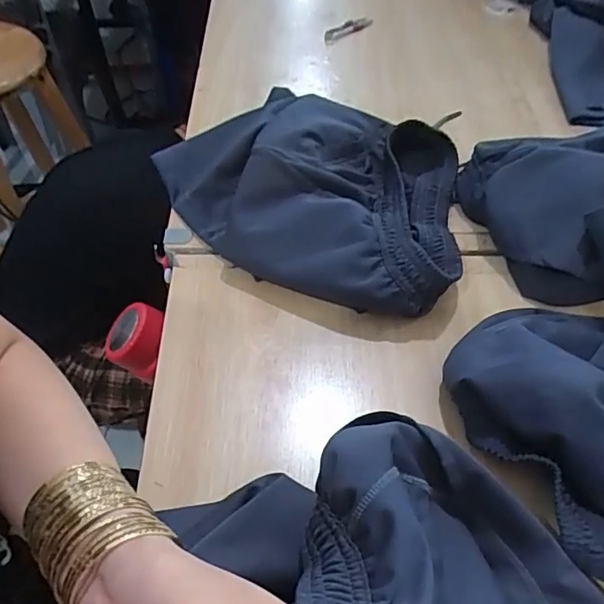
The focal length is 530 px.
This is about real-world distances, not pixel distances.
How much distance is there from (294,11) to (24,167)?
57.52 inches

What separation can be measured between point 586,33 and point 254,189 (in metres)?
0.602

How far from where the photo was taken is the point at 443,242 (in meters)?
0.536

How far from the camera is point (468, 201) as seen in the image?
0.570 metres

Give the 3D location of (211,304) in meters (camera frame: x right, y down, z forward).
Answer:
(-0.085, 0.004, 0.507)

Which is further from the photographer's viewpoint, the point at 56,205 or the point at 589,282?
the point at 56,205

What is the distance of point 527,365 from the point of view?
0.381 m

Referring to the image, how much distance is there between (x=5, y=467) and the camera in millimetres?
289

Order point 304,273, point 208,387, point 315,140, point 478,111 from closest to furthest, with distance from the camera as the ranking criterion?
1. point 208,387
2. point 304,273
3. point 315,140
4. point 478,111

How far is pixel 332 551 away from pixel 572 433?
196 mm

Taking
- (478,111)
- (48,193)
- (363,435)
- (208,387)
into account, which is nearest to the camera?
(363,435)

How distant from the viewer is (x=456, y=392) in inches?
16.03

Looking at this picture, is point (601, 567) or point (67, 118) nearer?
point (601, 567)

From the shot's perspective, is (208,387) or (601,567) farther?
(208,387)

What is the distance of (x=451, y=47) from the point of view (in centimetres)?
100.4

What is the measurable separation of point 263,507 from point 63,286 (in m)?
0.990

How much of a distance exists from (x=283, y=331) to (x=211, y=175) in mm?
219

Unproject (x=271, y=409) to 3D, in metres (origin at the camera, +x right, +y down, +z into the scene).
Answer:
(-0.025, 0.091, 0.436)

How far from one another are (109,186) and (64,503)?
0.915 meters

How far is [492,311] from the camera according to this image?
0.491m

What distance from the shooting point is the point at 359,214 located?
51.2 centimetres

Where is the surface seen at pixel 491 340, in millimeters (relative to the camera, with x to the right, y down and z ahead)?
(161, 33, 438)

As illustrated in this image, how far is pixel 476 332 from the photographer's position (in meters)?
0.460
